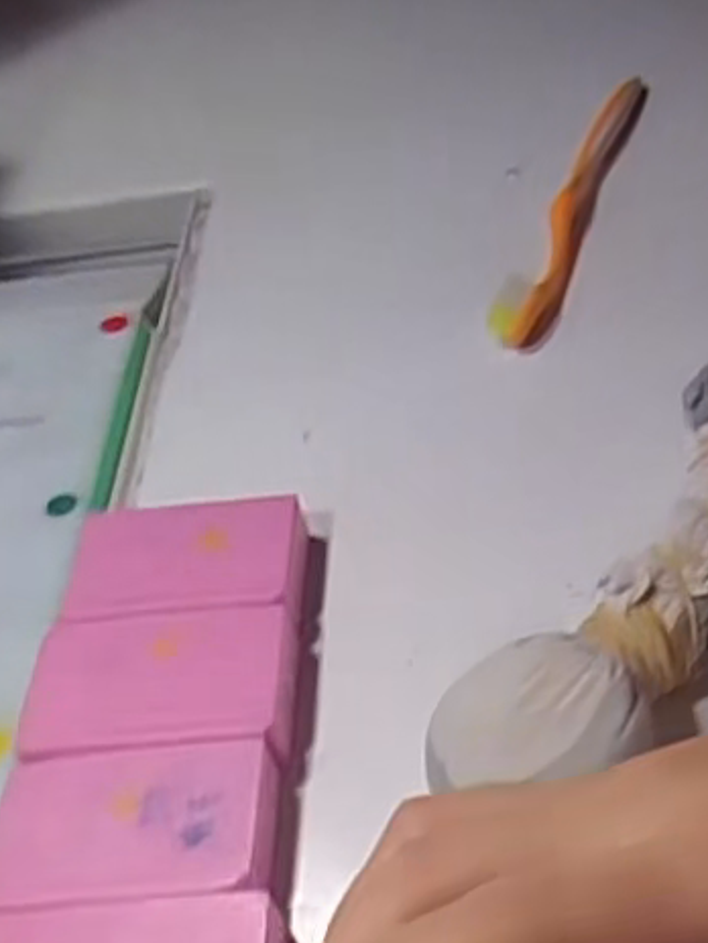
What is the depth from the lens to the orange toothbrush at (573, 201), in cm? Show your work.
Edge pixels: (648, 87), (505, 348)
Actual size parallel to the image plane ≈ 11.9 cm
Apparent size = √((648 - 505)² + (348 - 87)²) = 298 px
Focal length ≈ 1200 px
Depth = focal length × actual size / apparent size = 1200 × 11.9 / 298 = 47.9 cm
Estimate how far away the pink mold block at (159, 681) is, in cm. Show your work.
Edge pixels: (30, 683), (296, 681)
Actual size parallel to the image plane ≈ 7.4 cm
Apparent size = √((296 - 30)² + (683 - 681)²) = 266 px
Depth = focal length × actual size / apparent size = 1200 × 7.4 / 266 = 33.4 cm
